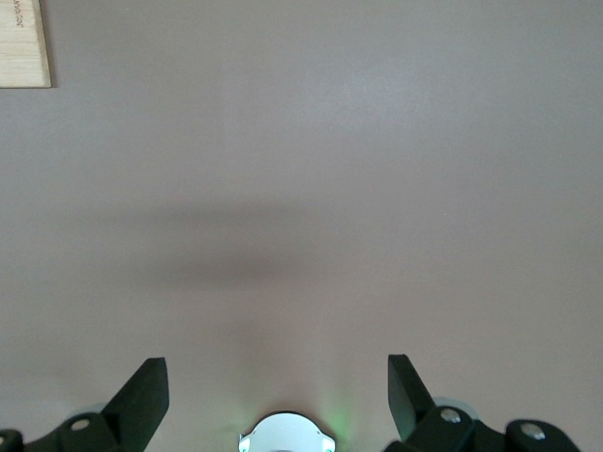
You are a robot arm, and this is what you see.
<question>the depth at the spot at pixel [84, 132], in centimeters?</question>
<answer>Approx. 62.2 centimeters.</answer>
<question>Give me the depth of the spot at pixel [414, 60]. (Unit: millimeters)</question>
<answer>Approx. 582 millimeters.</answer>
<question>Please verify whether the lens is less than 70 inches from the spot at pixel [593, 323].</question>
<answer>Yes.</answer>
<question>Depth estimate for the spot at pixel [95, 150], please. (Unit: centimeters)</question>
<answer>Approx. 62.9 centimeters.</answer>
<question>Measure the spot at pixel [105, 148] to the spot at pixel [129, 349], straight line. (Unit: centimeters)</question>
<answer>Approx. 37.6 centimeters.</answer>
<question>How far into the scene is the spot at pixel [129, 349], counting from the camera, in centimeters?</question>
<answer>Approx. 71.1 centimeters.</answer>
